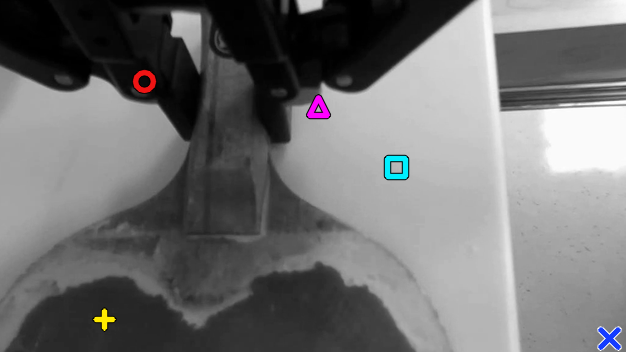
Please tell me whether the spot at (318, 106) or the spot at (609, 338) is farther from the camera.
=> The spot at (609, 338)
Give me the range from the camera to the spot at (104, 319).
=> About 14 centimeters
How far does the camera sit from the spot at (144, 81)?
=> About 12 centimeters
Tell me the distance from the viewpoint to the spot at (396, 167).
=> About 15 centimeters
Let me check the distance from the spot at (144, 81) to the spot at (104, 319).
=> About 7 centimeters
